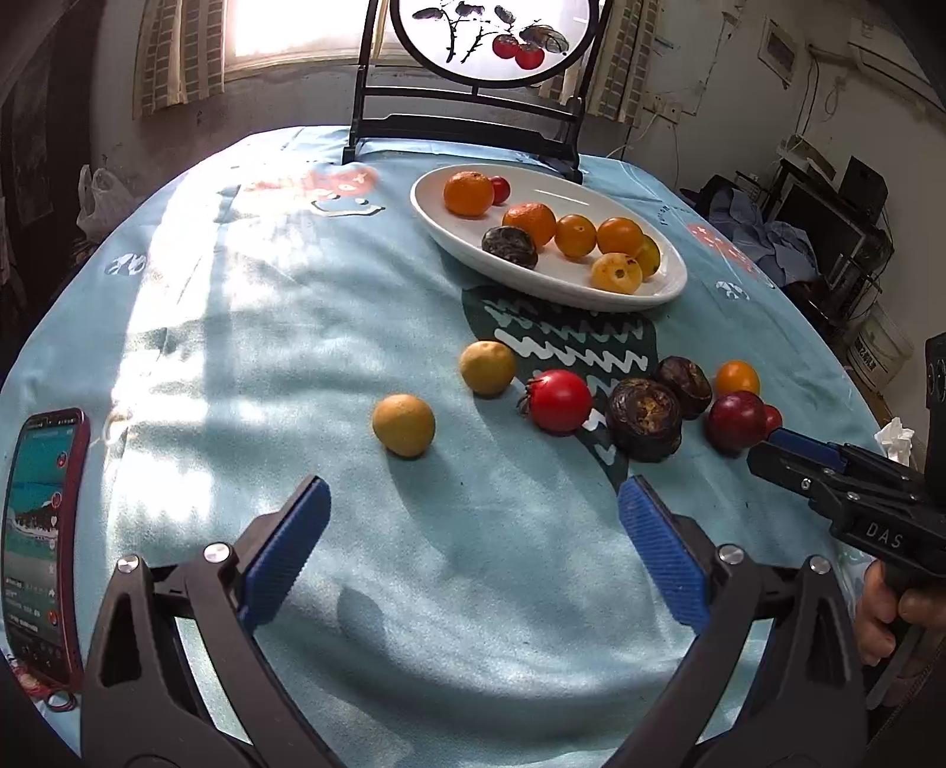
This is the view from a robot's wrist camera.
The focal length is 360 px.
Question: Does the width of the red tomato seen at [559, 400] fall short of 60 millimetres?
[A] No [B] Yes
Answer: B

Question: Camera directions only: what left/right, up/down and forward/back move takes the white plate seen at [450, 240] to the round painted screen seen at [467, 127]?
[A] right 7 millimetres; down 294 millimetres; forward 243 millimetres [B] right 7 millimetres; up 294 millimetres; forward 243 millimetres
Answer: B

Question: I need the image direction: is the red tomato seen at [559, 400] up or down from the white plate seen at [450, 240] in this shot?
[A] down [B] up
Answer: A

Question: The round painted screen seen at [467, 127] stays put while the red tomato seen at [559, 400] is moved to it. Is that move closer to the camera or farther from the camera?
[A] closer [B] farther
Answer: B

